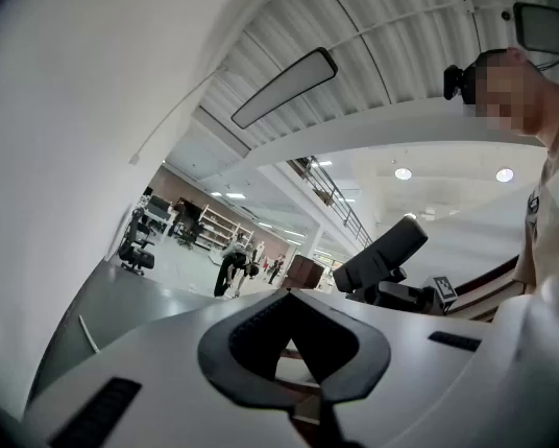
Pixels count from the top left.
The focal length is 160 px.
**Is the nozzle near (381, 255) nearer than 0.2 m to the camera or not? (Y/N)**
N.

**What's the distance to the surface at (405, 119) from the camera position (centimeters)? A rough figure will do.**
77 cm.

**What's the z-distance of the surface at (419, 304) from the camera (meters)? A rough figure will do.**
0.22 m.

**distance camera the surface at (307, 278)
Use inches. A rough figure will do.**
35 in.

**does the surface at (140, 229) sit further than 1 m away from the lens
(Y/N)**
Y.

